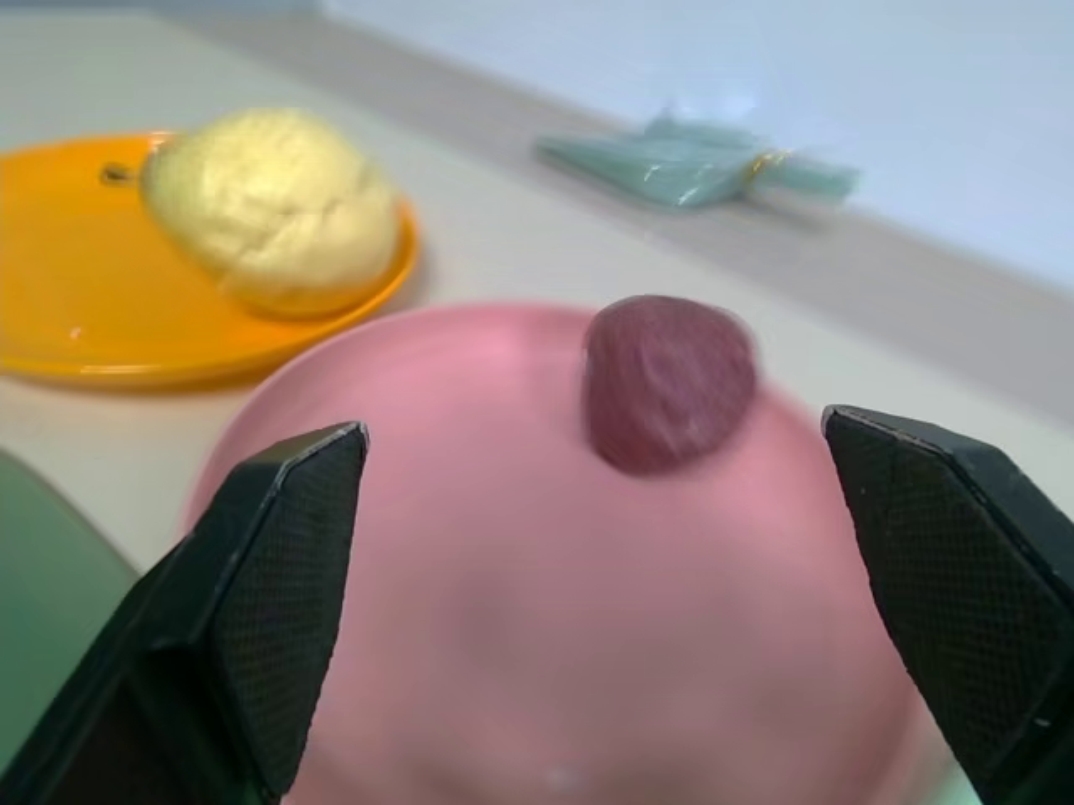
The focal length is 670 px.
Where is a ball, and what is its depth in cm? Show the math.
Location: (670, 383)
Edge pixels: (581, 385), (757, 385)
Apparent span = 757 − 581 = 176 px
Actual span ≈ 5.5 cm
Distance = focal length × actual span ÷ apparent span = 670 × 5.5 ÷ 176 = 20.9 cm
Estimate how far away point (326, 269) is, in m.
0.233
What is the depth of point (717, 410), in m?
0.199
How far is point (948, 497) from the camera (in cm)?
7.2
